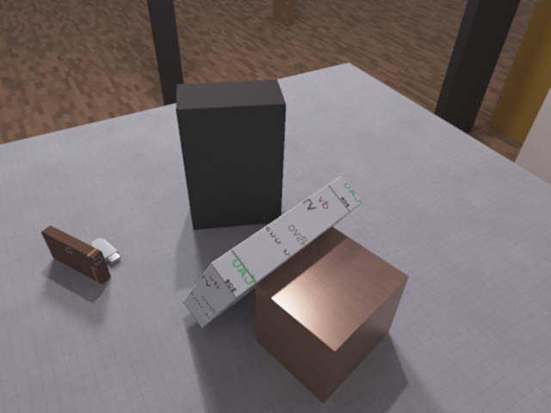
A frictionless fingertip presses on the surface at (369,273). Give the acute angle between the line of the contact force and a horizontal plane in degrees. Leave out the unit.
90
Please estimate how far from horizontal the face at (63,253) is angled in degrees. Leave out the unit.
90
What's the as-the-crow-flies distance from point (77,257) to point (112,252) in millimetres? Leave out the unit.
39
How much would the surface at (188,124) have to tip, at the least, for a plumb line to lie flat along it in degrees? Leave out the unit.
0
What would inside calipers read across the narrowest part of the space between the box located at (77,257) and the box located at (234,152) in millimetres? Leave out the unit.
99
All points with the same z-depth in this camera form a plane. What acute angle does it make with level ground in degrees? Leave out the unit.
48
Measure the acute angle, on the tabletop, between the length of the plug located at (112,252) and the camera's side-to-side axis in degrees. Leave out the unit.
42
